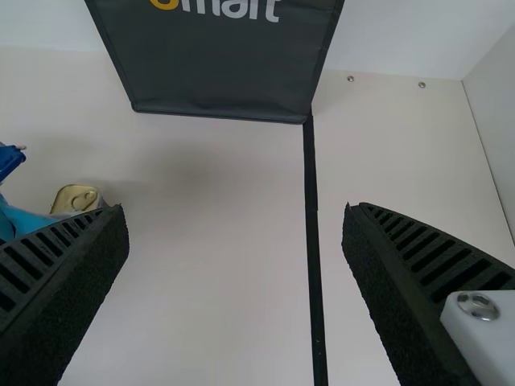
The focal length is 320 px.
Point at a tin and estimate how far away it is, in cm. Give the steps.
Location: (76, 199)
Edge pixels: (55, 199), (101, 197)
Apparent size = sqrt((101 - 55)^2 + (199 - 197)^2) = 46 px
Actual size: about 5.8 cm
Distance = focal length * actual size / apparent size = 320 * 5.8 / 46 = 40.3 cm
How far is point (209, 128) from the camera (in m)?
0.526
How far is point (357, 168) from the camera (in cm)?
51.2
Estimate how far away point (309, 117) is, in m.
0.549
